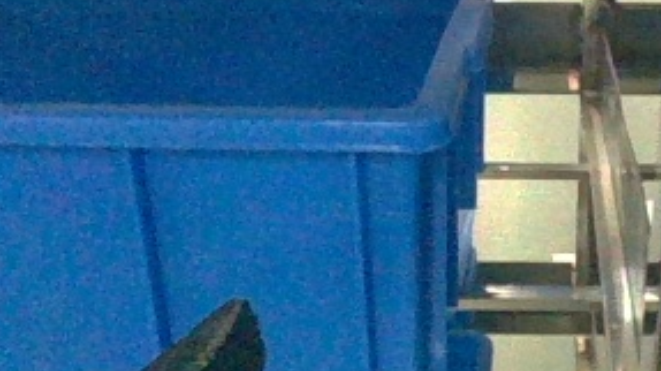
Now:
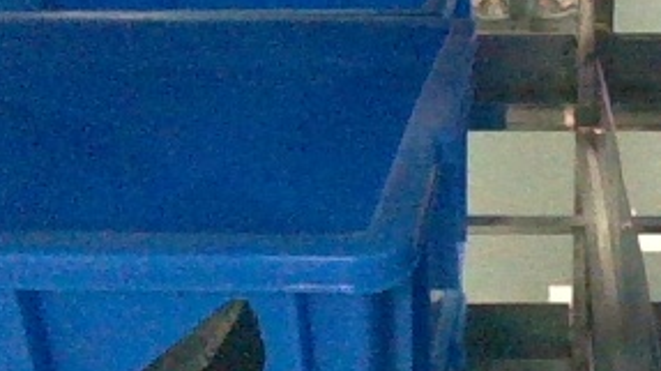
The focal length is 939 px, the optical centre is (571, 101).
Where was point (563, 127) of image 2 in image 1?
[568, 91]
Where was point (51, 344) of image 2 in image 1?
[152, 202]
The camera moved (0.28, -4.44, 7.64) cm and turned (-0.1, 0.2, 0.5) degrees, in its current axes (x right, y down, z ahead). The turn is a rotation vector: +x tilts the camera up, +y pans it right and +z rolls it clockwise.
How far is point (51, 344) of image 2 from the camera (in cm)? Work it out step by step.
In image 1: (152, 202)
Lens distortion: small
Without the rotation = (152, 202) rotated by (0.1, -0.2, -0.5) degrees = (149, 204)
Parallax in y = 204 − 344 = -140 px
Pixels from centre = 204 − 101 = 103 px
Depth = (focal length × move down − pixels from centre × move ahead) / parallax = (939 × (-4.44) − 103 × 7.64) / (-140) = (-4169.16 − 786.92) / (-140) = -4956.08 / (-140) = 35.4 cm
